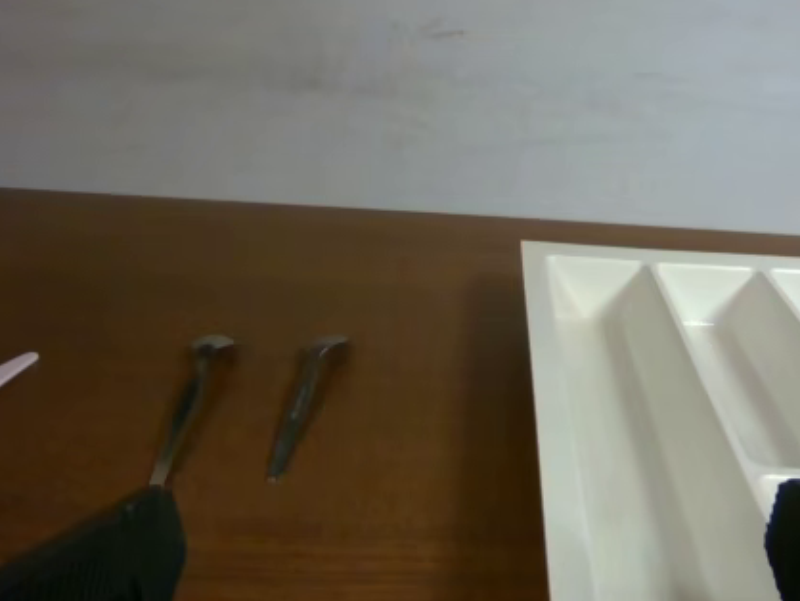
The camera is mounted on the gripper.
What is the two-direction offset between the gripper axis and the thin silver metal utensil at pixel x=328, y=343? left by 103 millimetres, down by 141 millimetres
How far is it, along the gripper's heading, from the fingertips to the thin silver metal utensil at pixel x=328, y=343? 292 millimetres
